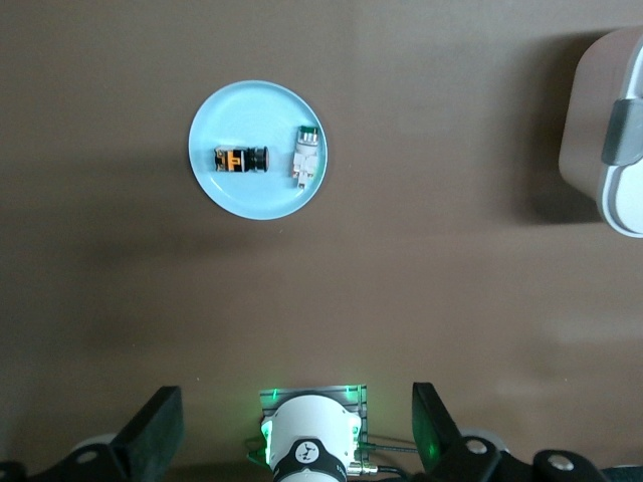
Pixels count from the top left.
Operator: Suppose the picture is shown in a mirror. Does the white box near [615, 121] then appear on the right?
Robot: No
Operator: Suppose a check flags an error unless the orange switch near [239, 160] sits right of the gripper from the camera's view. Would the check pass?
Robot: No
